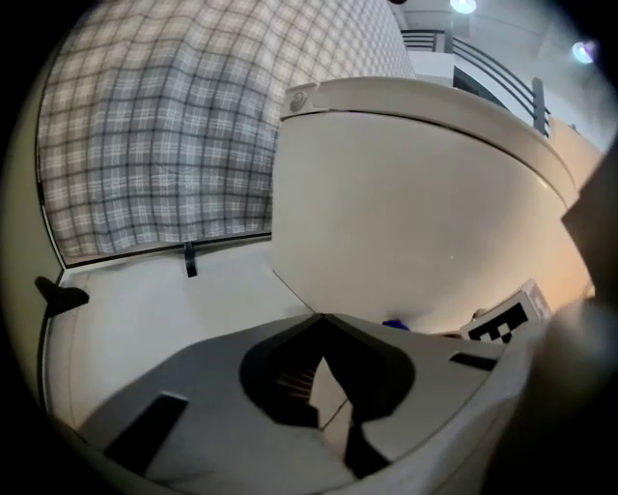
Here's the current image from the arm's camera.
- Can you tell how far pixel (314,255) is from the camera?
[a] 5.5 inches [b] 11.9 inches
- [b] 11.9 inches
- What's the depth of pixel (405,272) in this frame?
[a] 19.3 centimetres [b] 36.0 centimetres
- [a] 19.3 centimetres
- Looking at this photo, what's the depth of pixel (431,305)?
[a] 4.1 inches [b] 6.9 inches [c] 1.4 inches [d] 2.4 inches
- [b] 6.9 inches
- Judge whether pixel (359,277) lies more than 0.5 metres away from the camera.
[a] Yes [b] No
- [b] No
